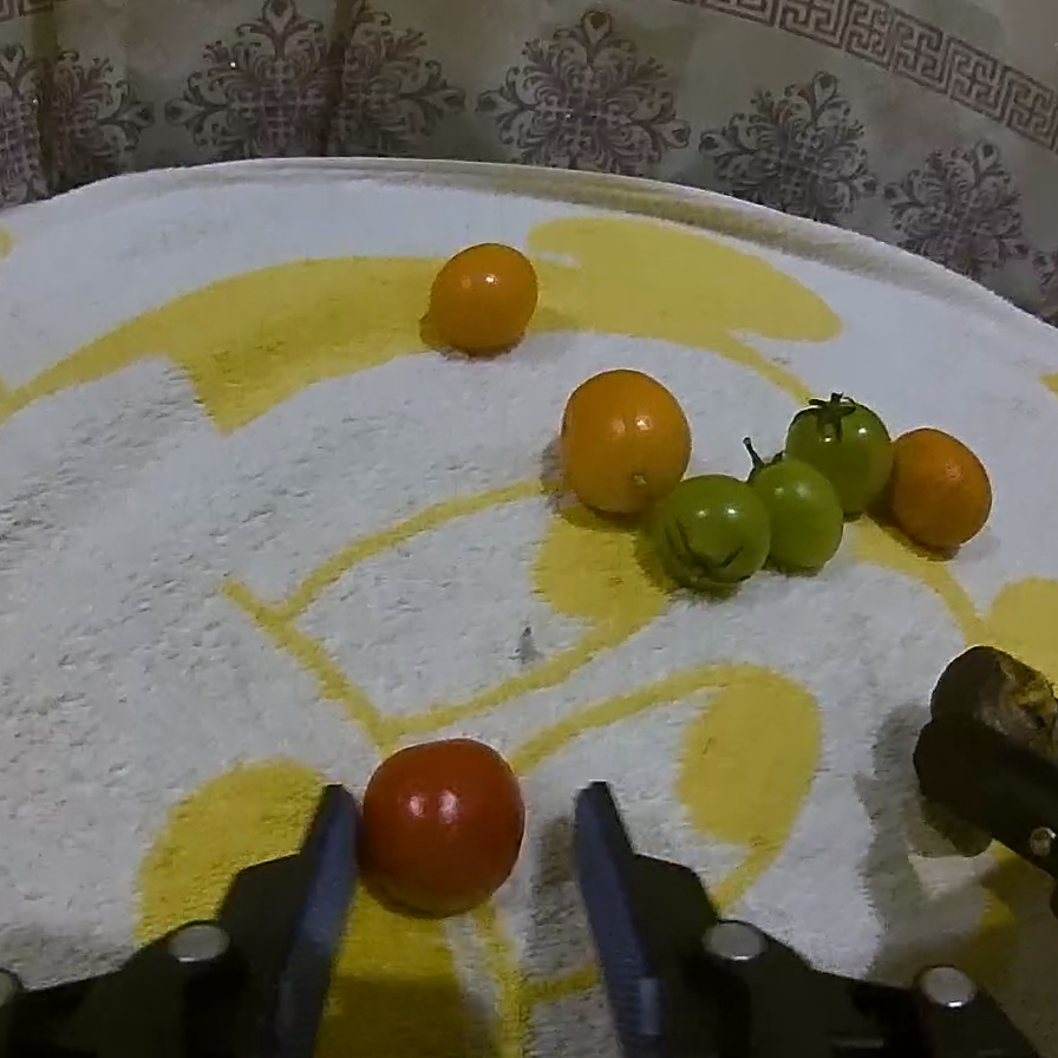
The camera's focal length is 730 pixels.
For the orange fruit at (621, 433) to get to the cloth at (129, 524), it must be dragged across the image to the left.
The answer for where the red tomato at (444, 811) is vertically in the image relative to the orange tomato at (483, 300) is down.
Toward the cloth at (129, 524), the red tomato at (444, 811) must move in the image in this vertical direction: up.
